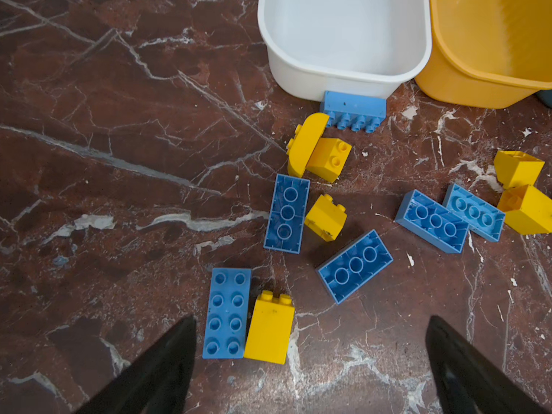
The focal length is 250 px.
(1) If the gripper's lateral error is its position minus the blue lego at (364, 258)'s, with rightward positive in the camera view, is that error positive or negative?
Solution: negative
(2) Which half of the photo would a careless crop have to discard to lose the yellow container at (503, 54), right or left?
Solution: right
(3) Would someone who claims the blue lego at (364, 258) lies left of the image centre be mistaken?
Solution: yes
